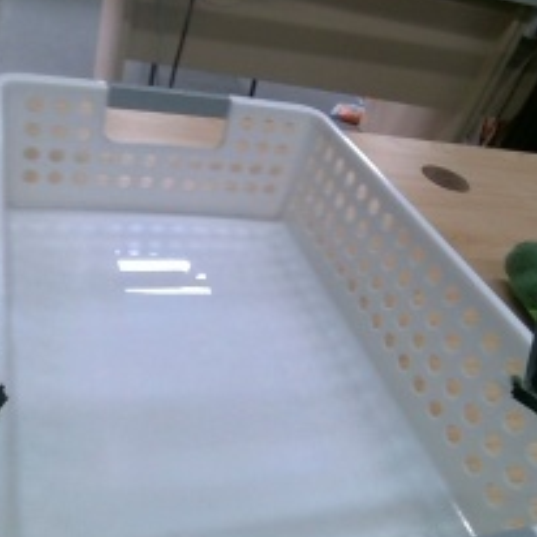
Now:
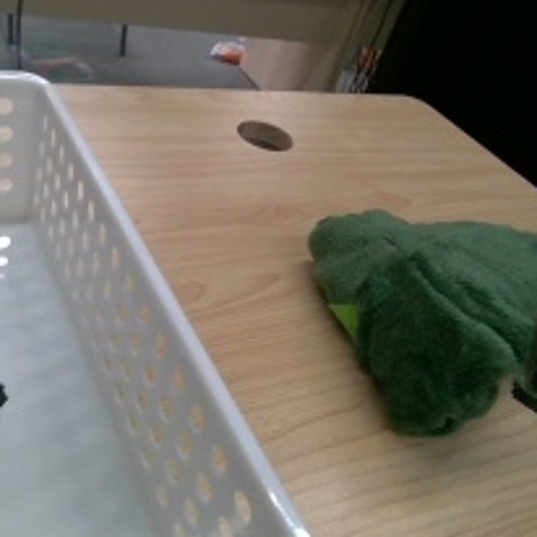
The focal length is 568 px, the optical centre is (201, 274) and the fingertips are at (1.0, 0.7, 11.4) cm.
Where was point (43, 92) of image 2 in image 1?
[321, 121]
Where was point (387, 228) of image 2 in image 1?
out of view
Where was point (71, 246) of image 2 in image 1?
[340, 238]
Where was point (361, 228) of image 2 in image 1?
out of view
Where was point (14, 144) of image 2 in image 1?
[287, 159]
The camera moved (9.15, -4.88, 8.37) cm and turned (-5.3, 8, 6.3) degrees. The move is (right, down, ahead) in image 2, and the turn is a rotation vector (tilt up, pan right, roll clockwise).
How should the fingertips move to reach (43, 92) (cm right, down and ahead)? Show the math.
In image 1: (321, 121)
Lens distortion: small
Without the rotation = (321, 121) rotated by (5.3, -8, -6.3) degrees = (222, 58)
Shift in x = 222 - 43 = 179 px
Pixels from centre = 222 - 201 = 21 px
Depth = (focal length * move right - pixels from centre * move ahead) / shift = (568 * 9.15 - 21 * 8.37) / 179 = (5197.2 - 175.77) / 179 = 5021.43 / 179 = 28.1 cm
Right of the camera = (x - centre x) * depth / focal length = (43 - 201) * 28.1 / 568 = -7.8 cm
Down from the camera = (y - centre y) * depth / focal length = (92 - 274) * 28.1 / 568 = -9.0 cm
Offset = (right, down, depth) - fingertips = (-7.8, -9.0, 28.1) - (1.0, 0.7, 11.4) = (-8.8, -9.7, 16.7) cm
Is that point where the fingertips would close? no
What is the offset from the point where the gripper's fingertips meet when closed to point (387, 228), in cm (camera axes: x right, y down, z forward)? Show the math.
In image 1: out of view, so can't triangulate
Estimated depth ≈ 31.1 cm
Right of the camera = (x - centre x) * depth / focal length = (387 - 201) * 31.1 / 568 = 10.2 cm
Down from the camera = (y - centre y) * depth / focal length = (228 - 274) * 31.1 / 568 = -2.5 cm
Offset = (right, down, depth) - fingertips = (10.2, -2.5, 31.1) - (1.0, 0.7, 11.4) = (9.2, -3.2, 19.7) cm
Is that point where the fingertips would close? no
